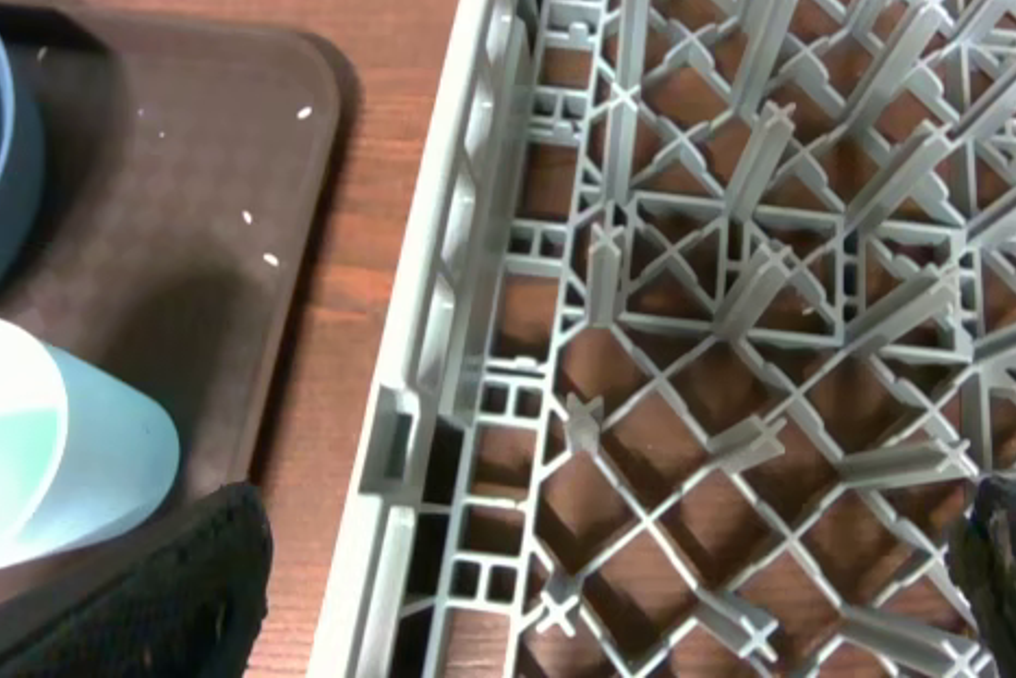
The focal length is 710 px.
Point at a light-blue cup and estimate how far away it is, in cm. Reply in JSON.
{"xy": [7, 413], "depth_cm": 26.0}
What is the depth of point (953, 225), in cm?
30.6
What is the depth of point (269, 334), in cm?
29.7
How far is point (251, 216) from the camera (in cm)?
31.7
